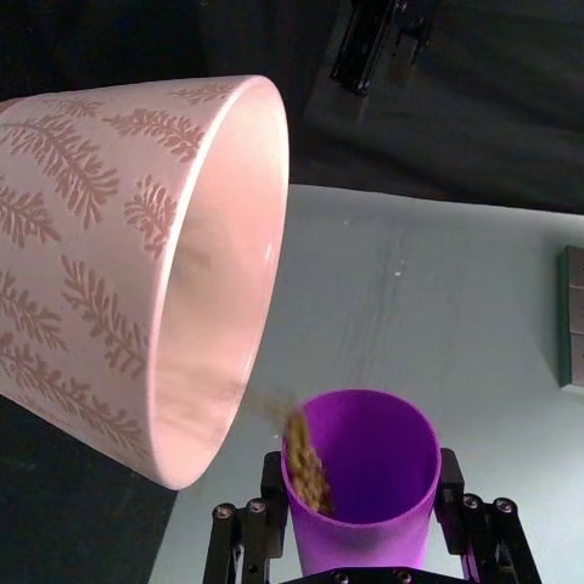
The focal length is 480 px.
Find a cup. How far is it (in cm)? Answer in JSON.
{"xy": [112, 215], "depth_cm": 10.5}
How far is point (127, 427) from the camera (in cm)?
11.2
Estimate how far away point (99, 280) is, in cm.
10.4
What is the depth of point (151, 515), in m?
0.362
